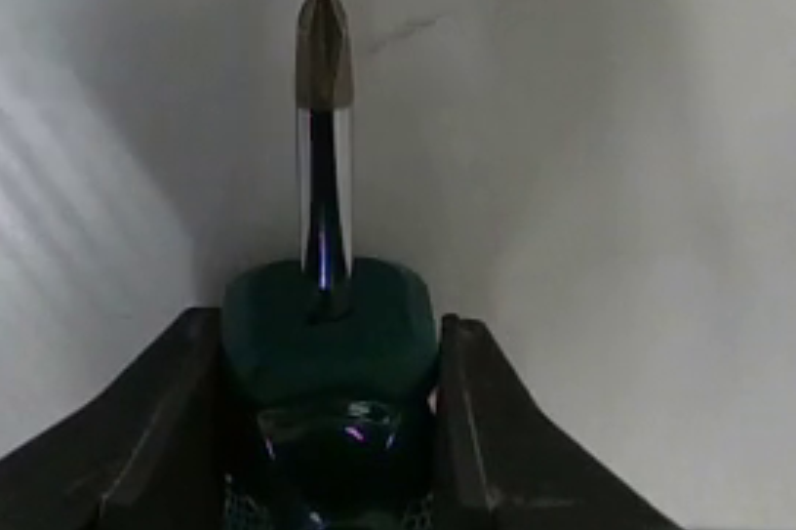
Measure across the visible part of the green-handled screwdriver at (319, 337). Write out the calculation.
True span ≈ 2.4 cm
Opposite edges: (223, 337), (437, 339)
Apparent span = √((437 − 223)² + (339 − 337)²) = 214 px
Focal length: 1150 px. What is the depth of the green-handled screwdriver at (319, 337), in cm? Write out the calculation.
Distance from the camera = focal length × true span / apparent span = 1150 × 2.4 / 214 = 12.9 cm
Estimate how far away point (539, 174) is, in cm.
14.5
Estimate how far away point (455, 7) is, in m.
0.13
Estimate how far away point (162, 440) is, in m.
0.10
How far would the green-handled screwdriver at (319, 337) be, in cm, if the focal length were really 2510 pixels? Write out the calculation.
Distance from the camera = focal length × true span / apparent span = 2510 × 2.4 / 214 = 28.1 cm
